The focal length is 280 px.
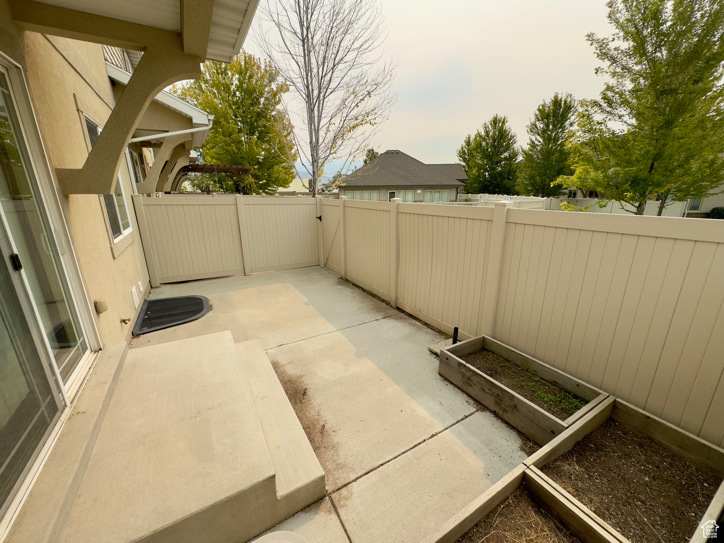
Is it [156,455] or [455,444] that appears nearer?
[156,455]

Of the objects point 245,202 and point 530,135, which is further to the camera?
point 530,135

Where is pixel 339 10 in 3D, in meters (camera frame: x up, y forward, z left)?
(6.31, 6.80, 0.53)

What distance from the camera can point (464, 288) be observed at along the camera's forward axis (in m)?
3.42

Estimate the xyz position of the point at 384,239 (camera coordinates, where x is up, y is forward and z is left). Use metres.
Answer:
(0.54, 4.70, -0.37)

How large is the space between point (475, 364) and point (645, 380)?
1221 millimetres

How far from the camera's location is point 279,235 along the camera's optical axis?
6.66 meters

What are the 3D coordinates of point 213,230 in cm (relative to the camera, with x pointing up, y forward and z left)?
(89, 600, 317)

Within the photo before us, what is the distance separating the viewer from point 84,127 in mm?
2926

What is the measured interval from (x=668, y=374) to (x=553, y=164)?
2177 centimetres

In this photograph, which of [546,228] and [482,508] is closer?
[482,508]

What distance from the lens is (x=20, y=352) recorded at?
1385 millimetres

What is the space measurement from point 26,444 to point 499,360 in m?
3.38

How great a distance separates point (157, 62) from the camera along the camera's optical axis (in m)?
2.10

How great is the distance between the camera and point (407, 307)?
14.7 feet

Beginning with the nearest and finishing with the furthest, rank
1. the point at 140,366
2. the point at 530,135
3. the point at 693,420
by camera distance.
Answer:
the point at 693,420 → the point at 140,366 → the point at 530,135

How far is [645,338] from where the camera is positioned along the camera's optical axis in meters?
2.02

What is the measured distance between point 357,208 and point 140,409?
426cm

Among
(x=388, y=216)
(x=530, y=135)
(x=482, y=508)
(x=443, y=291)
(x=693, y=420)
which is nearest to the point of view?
(x=482, y=508)

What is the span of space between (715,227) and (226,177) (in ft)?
56.3

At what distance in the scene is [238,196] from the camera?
19.6 ft

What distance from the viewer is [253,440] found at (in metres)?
1.69

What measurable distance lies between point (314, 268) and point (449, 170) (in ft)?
80.6
